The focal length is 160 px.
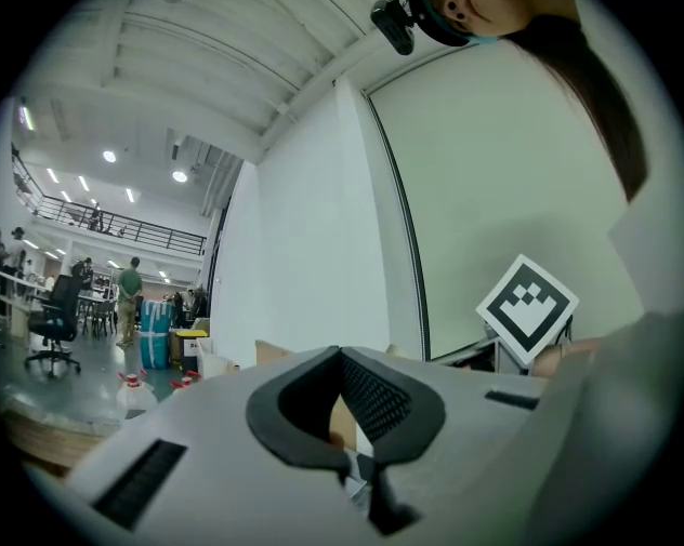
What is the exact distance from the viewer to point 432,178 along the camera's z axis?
539 mm

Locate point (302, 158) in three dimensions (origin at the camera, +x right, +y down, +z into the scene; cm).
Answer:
(-22.8, -66.6, 81.4)

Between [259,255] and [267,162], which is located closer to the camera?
[259,255]

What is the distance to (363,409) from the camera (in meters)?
0.083

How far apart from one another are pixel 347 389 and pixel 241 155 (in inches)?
84.43

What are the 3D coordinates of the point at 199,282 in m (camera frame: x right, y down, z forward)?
(-4.732, 0.344, 4.418)

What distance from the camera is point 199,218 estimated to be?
4.738m

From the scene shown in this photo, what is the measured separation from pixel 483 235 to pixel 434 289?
23.7cm

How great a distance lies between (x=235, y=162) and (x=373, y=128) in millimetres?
4954

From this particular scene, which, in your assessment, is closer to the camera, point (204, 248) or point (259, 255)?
point (259, 255)

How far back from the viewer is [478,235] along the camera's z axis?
16.67 inches

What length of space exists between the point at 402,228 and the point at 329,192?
0.981ft

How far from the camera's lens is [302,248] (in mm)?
614

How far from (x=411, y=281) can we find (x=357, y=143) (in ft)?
1.712

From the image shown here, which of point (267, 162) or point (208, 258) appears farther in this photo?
point (208, 258)

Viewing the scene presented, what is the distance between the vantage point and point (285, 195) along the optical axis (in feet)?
2.734

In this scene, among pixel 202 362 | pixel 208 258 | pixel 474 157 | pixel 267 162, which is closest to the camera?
pixel 474 157

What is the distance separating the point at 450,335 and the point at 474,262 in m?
0.239

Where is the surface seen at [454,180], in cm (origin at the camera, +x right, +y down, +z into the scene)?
(41.6, -34.4, 48.6)

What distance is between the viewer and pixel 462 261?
447 millimetres

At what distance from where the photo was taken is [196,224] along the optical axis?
15.190 feet

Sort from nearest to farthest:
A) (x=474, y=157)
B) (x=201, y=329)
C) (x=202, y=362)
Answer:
(x=474, y=157)
(x=202, y=362)
(x=201, y=329)

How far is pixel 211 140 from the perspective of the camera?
3.463ft
